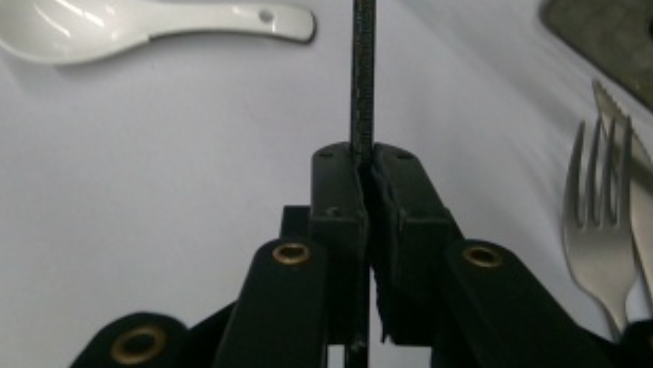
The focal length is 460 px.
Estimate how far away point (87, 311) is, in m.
0.171
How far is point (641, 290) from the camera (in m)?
0.155
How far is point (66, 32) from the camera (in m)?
0.196
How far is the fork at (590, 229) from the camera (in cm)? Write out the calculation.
Real size ≈ 2.3 cm
Edges: (563, 231), (630, 228)
Apparent size = √((630 − 563)² + (231 − 228)²) = 67 px
Distance = focal length × real size ÷ apparent size = 460 × 2.3 ÷ 67 = 15.8 cm
